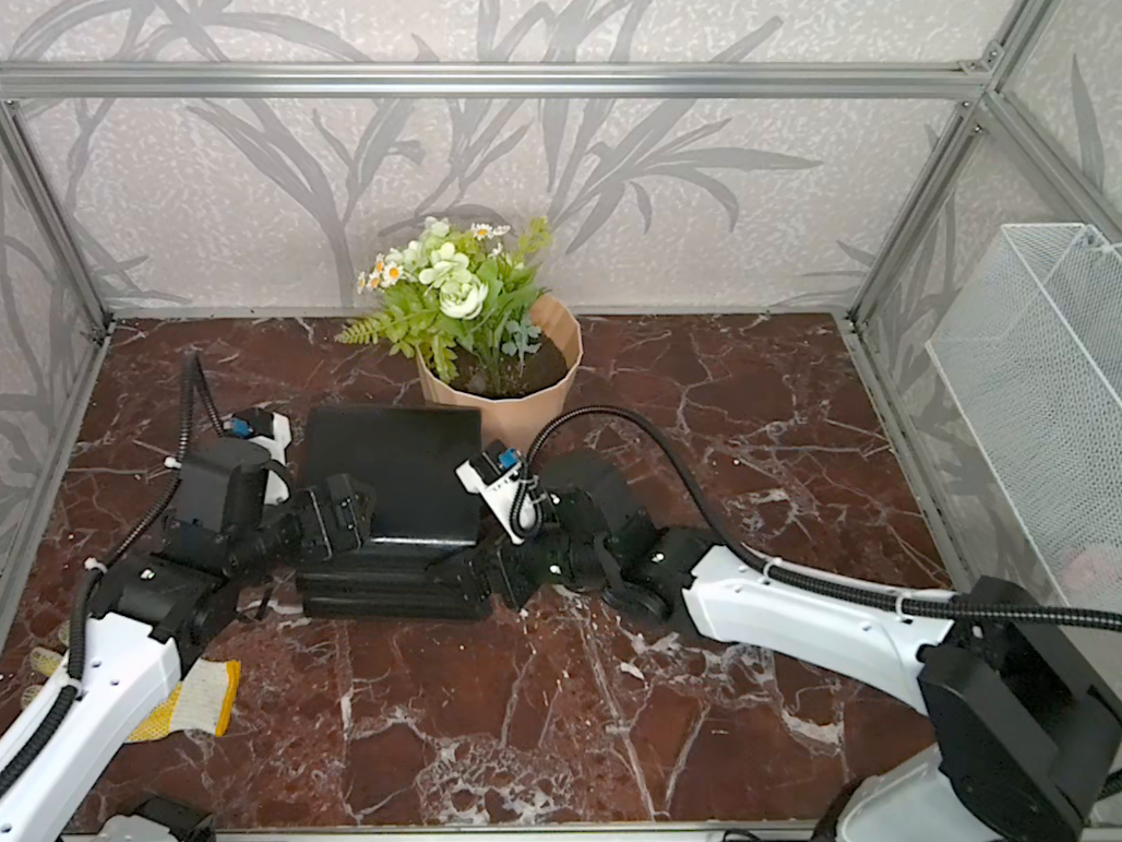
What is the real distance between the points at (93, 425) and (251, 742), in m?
0.504
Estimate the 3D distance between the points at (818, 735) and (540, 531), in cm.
39.6
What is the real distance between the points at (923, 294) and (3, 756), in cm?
120.5
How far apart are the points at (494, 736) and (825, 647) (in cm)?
41.9
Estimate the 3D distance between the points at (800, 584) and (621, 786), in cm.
37.6
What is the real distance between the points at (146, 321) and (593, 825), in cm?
91.5
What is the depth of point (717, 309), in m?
1.258
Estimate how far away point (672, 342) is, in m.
1.201
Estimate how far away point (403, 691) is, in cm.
87.1
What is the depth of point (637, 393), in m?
1.135
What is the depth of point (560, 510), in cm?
67.7
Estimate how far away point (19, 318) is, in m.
1.071
